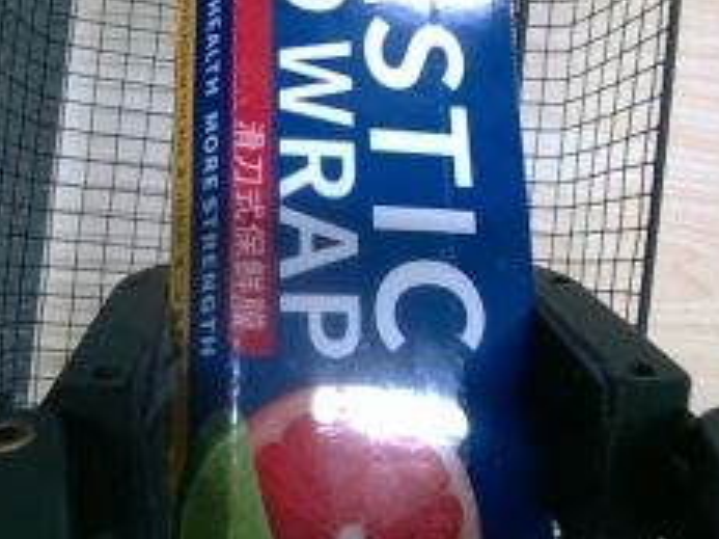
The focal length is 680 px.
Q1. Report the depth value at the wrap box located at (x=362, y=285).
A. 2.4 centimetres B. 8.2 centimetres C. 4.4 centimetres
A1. B. 8.2 centimetres

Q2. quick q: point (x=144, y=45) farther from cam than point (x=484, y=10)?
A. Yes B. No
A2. A. Yes

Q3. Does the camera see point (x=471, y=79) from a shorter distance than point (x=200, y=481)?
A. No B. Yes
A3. A. No

